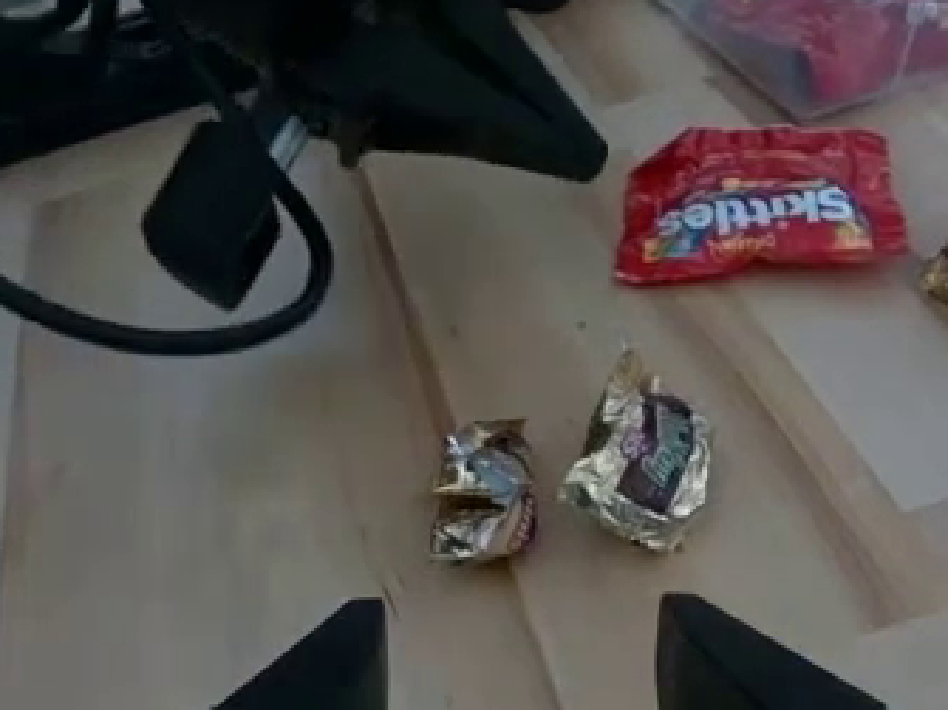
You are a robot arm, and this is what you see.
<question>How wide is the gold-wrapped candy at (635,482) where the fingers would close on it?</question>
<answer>3.1 centimetres</answer>
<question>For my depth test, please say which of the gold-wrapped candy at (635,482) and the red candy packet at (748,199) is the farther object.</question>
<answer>the red candy packet</answer>
